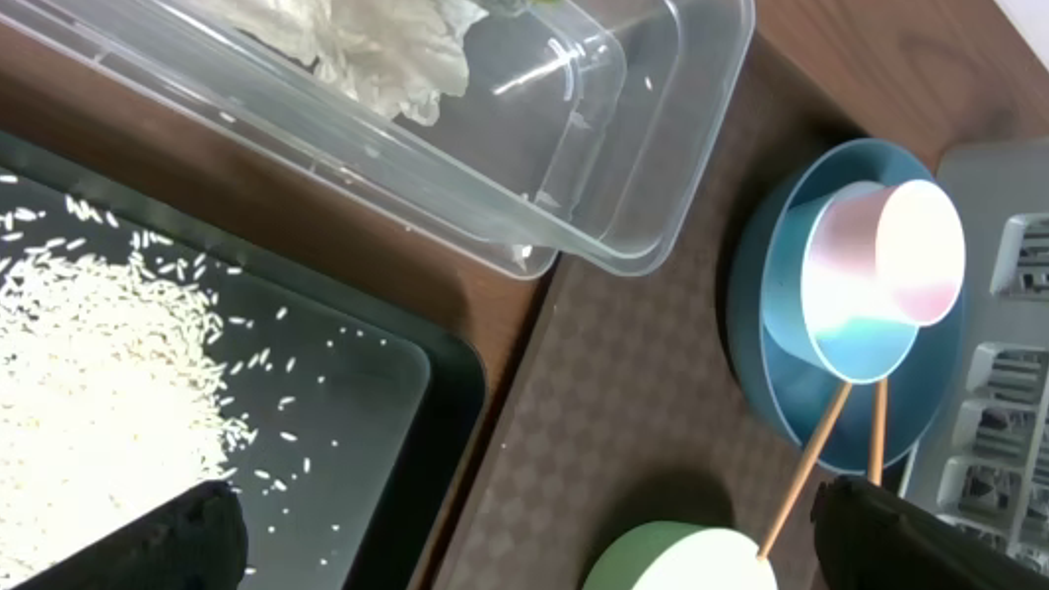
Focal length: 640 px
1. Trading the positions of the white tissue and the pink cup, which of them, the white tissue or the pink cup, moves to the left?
The pink cup.
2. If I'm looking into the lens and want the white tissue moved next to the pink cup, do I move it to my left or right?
Left.
